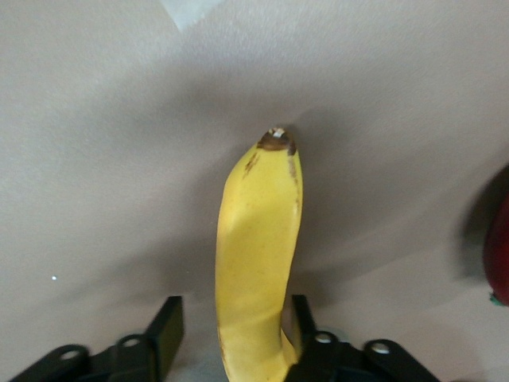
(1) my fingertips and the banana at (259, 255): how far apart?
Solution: The banana at (259, 255) is 0.052 metres away.
